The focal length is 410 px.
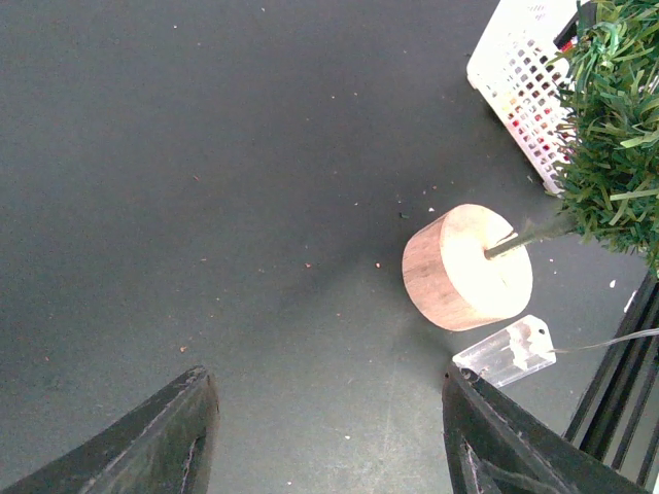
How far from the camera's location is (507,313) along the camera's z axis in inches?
11.79

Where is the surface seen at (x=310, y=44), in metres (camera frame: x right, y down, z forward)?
(-0.020, -0.197, 0.386)

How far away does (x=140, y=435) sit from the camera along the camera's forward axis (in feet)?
0.203

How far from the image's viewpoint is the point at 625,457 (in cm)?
36.8

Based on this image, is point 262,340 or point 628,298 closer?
point 262,340

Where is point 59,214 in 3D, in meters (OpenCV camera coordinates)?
(-0.163, -0.021, 0.241)

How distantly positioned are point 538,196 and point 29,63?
47.9 centimetres

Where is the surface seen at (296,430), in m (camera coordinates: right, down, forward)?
(-0.022, 0.114, 0.255)

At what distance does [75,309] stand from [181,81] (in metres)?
0.186

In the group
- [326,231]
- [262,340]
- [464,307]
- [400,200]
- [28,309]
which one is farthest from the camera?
[400,200]

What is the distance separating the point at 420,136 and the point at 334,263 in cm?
18.1

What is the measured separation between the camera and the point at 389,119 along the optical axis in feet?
1.298

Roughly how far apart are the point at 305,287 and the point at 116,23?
0.247 m

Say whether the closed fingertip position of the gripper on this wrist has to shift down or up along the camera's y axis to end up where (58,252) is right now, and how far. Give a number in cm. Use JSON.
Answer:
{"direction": "up", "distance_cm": 3.2}

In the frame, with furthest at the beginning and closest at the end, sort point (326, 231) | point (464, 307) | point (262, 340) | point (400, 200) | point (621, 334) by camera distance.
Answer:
point (621, 334), point (400, 200), point (326, 231), point (464, 307), point (262, 340)

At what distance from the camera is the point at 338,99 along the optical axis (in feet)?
1.232

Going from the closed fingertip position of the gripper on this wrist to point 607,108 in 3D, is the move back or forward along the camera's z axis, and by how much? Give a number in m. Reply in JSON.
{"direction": "forward", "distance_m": 0.043}

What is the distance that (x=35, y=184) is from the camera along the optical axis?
0.790 feet

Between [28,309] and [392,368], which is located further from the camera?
[392,368]

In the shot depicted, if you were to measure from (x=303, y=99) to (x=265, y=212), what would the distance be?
122 mm

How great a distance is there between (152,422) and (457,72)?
50.7 cm

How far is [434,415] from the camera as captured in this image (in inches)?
11.82

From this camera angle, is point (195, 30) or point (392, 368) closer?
point (392, 368)

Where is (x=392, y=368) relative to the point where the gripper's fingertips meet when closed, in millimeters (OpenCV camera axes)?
(45, 55, 204)

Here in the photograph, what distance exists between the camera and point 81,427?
20.9cm

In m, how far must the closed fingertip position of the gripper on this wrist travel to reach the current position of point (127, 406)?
0.177

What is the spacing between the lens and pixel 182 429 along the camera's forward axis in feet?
0.245
